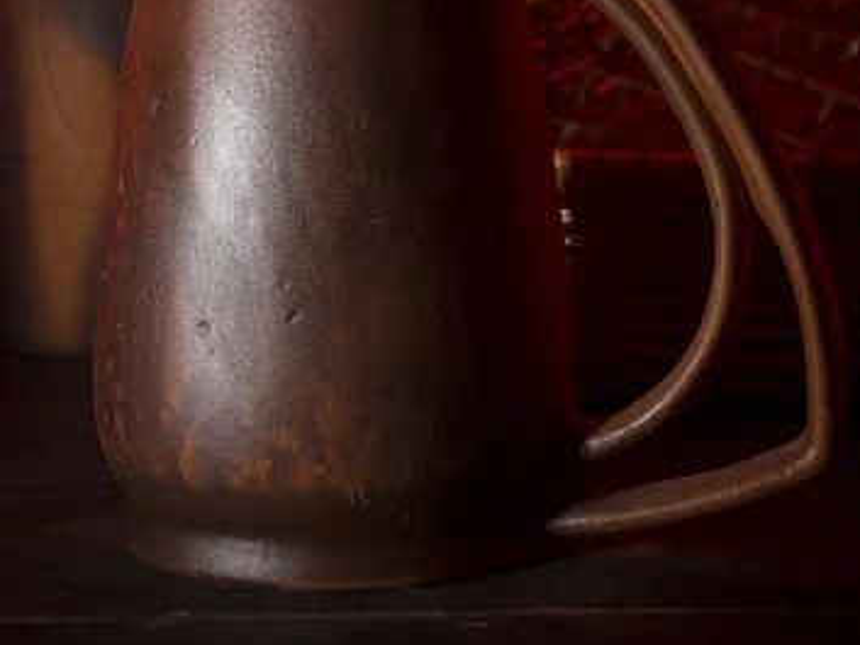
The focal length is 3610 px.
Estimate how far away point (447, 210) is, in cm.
75.2
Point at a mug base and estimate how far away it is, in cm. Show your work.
Pixel: (322, 558)
Endpoints: (132, 548), (551, 553)
Size in pixels = √((551 - 132)² + (553 - 548)²) = 419 px
Physical size ≈ 8.8 cm
Depth = focal length × physical size / size in pixels = 3610 × 8.8 / 419 = 75.8 cm
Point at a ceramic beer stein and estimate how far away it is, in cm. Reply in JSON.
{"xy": [388, 191], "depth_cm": 74.8}
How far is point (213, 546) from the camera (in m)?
0.759
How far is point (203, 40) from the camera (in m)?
0.758
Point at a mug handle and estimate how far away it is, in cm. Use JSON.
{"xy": [749, 142], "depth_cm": 74.4}
